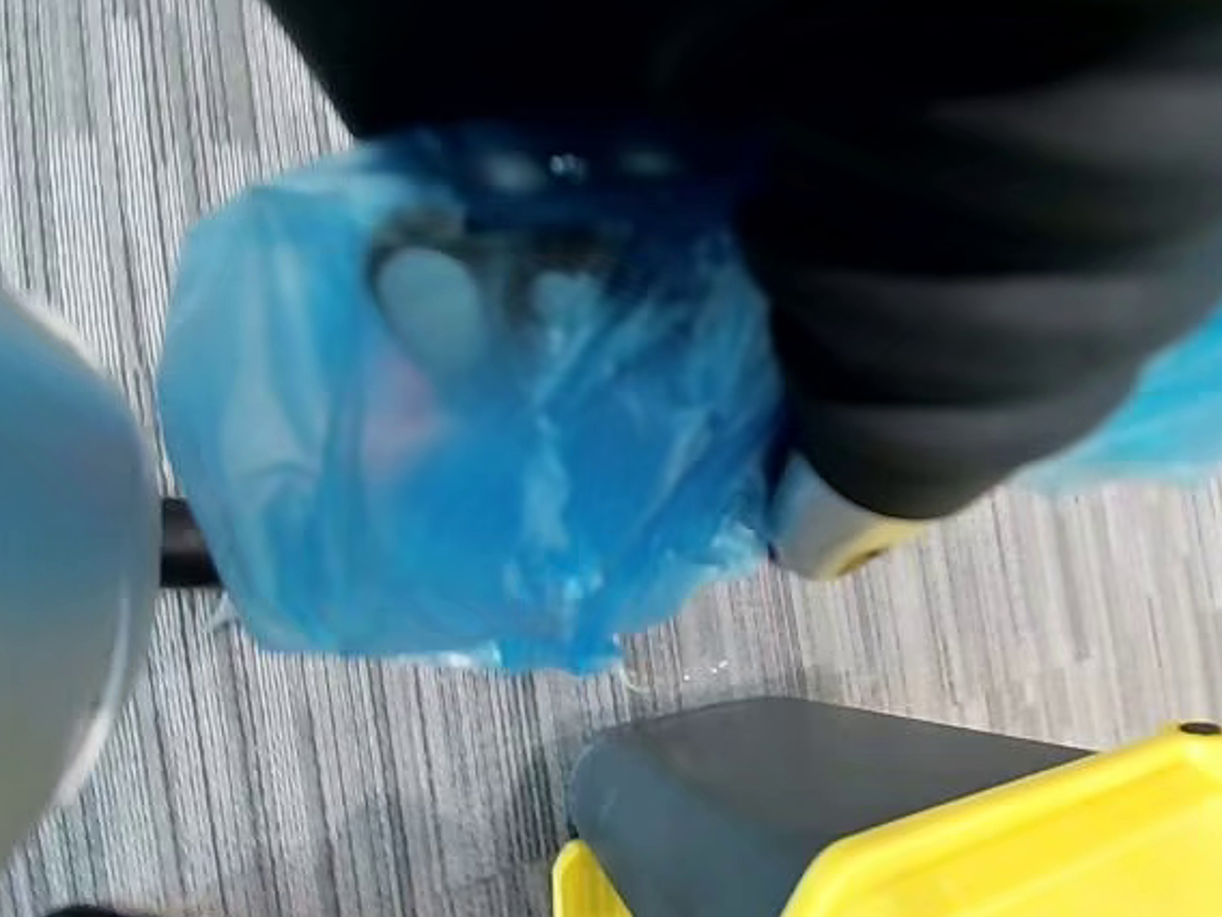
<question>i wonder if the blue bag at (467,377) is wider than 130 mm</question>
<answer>no</answer>
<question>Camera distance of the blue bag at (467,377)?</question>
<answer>The estimated depth of the blue bag at (467,377) from the camera is 7.8 cm.</answer>
